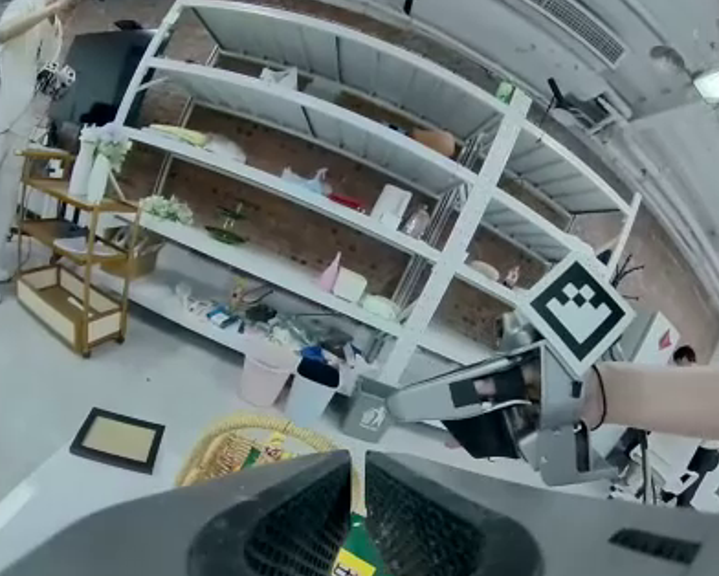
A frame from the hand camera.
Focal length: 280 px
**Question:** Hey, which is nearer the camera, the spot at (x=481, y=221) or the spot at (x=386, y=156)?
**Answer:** spot at (x=386, y=156)

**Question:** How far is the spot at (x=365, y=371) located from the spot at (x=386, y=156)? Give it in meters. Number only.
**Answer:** 1.22

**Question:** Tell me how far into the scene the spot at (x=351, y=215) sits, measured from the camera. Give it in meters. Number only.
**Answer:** 1.27

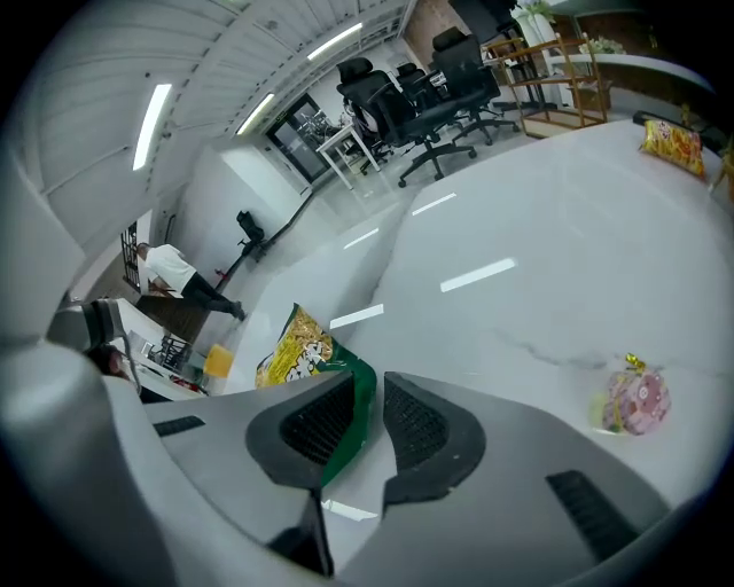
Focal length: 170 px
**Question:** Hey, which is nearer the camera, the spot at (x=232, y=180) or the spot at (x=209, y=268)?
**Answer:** spot at (x=232, y=180)

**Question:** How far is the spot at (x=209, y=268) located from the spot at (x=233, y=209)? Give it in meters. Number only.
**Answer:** 2.34

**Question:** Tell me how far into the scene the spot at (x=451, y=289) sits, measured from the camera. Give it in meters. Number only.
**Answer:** 0.12

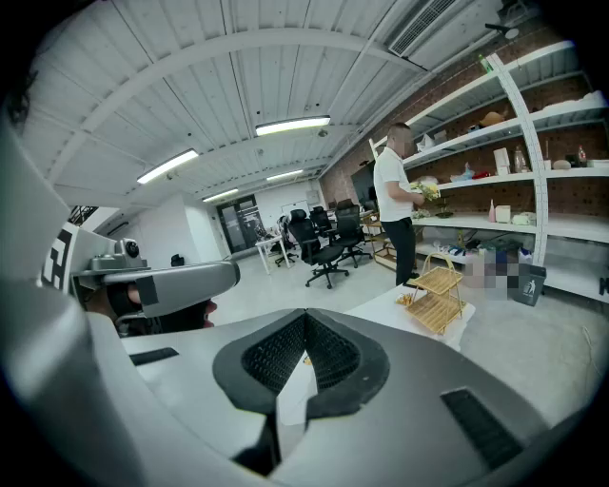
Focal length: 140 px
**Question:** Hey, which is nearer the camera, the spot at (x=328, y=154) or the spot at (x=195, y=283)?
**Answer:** spot at (x=195, y=283)

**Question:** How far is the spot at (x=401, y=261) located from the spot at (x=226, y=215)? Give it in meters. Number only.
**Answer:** 5.70

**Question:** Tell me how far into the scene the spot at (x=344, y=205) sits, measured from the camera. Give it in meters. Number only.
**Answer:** 2.70

